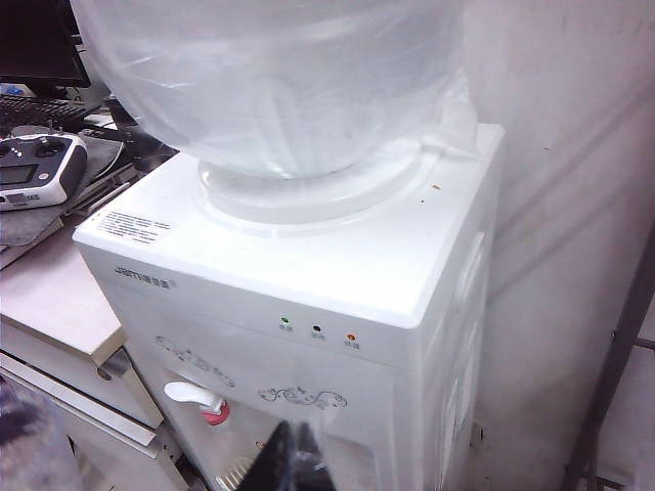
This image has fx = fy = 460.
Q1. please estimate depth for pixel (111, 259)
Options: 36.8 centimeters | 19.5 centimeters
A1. 36.8 centimeters

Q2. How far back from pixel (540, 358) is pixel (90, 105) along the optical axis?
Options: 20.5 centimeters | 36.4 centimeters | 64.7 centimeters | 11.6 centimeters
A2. 36.4 centimeters

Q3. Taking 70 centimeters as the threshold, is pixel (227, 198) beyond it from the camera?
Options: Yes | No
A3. No

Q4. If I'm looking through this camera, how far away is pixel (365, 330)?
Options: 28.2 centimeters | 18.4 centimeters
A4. 28.2 centimeters

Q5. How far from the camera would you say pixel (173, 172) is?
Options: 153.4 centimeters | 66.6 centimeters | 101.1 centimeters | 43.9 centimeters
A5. 43.9 centimeters

